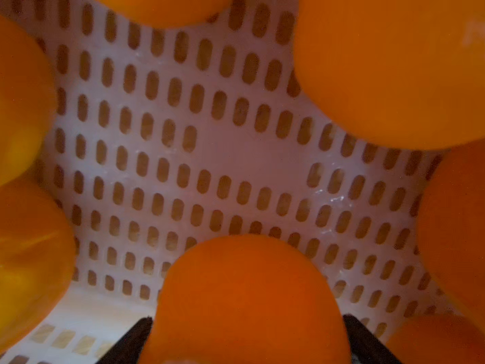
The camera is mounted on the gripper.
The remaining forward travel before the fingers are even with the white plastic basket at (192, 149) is 3.7 cm.
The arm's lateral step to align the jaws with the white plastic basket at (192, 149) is 2.6 cm left.
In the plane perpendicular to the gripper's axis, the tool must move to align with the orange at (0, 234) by 8.8 cm left and 4.2 cm up.
